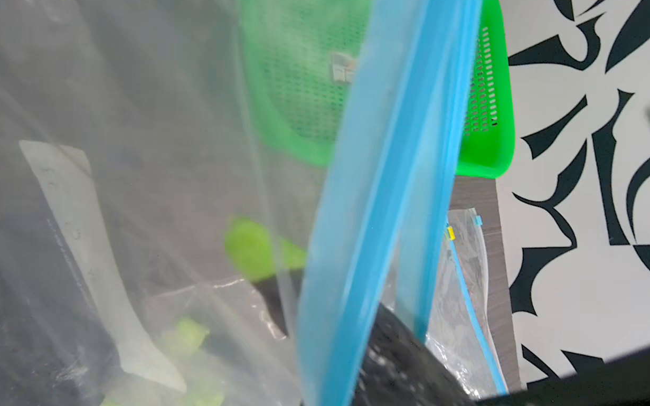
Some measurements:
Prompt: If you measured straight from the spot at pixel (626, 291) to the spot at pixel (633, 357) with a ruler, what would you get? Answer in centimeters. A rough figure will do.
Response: Looks like 57 cm.

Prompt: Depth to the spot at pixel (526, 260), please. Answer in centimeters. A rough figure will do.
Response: 63 cm or so.

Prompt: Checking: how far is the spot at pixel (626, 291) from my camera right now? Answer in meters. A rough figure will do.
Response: About 0.52 m from the camera.

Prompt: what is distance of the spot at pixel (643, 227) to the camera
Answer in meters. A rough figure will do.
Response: The camera is 0.51 m from the spot at pixel (643, 227).

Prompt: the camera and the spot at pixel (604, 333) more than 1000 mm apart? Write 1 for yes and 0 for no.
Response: 0

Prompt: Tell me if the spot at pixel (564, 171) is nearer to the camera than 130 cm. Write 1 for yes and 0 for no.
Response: 1

